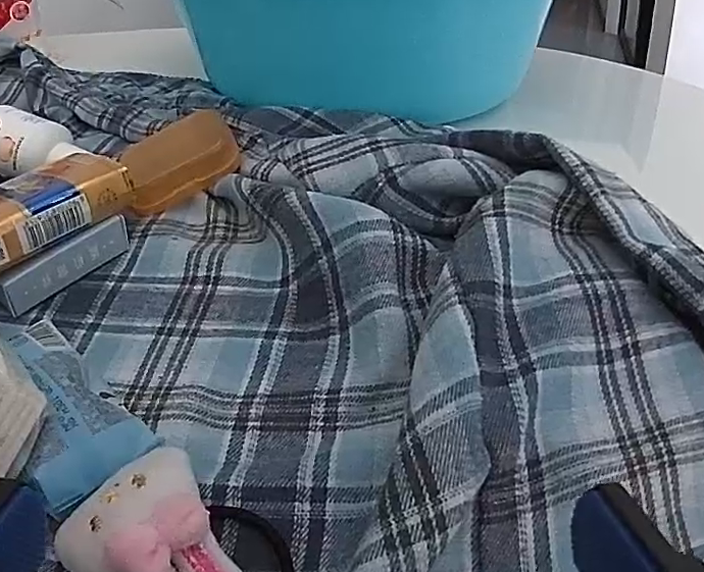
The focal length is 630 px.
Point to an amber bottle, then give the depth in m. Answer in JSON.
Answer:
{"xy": [176, 162], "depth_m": 0.289}

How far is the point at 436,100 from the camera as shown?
33.7 centimetres

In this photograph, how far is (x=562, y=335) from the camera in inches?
7.65

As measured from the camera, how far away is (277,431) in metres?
0.20

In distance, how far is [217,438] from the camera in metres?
0.19

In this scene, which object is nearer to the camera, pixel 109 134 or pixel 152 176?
pixel 152 176

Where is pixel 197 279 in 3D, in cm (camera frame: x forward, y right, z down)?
(25.8, -6.5, -0.3)

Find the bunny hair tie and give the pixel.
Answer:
(165, 560)

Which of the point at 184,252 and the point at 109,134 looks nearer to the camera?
the point at 184,252

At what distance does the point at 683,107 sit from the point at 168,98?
1.199ft

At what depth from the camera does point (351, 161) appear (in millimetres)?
259

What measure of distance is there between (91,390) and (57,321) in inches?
2.89

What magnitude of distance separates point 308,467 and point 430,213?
0.389 ft

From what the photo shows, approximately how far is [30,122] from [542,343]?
28.7 centimetres

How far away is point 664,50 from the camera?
1388mm

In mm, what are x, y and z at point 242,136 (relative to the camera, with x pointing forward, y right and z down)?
(319, -57, -79)

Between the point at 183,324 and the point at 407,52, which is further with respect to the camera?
the point at 407,52

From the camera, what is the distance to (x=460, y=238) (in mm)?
218

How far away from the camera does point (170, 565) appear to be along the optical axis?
0.15 metres
